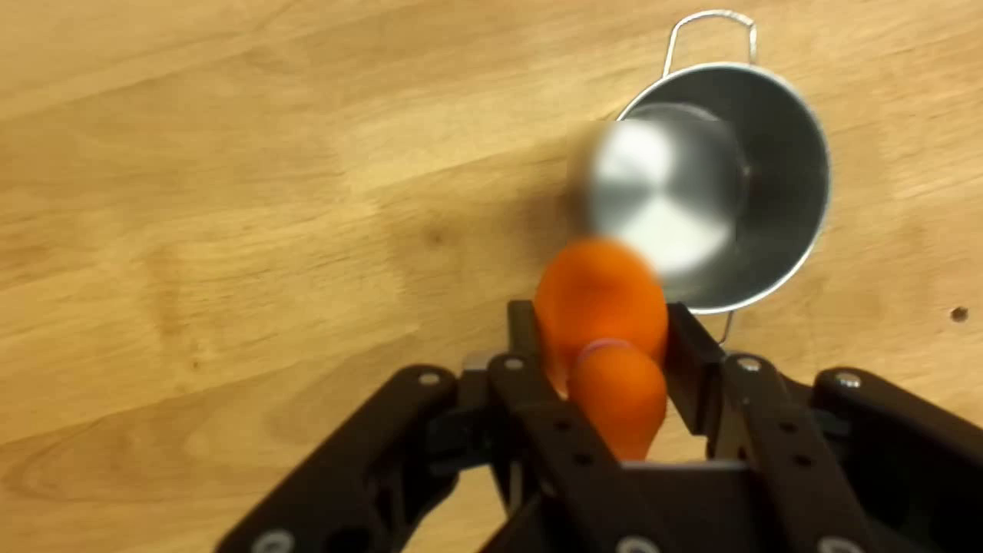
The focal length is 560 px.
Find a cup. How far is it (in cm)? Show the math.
Position in the image: (786, 180)
Edge pixels: (627, 106), (818, 233)
Size in pixels = sqrt((818 - 627)**2 + (233 - 106)**2) = 229 px
Physical size ~ 10.2 cm
Depth = focal length * physical size / size in pixels = 560 * 10.2 / 229 = 24.9 cm
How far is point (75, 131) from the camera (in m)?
0.272
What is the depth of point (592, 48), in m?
0.271
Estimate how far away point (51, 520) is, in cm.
30.8
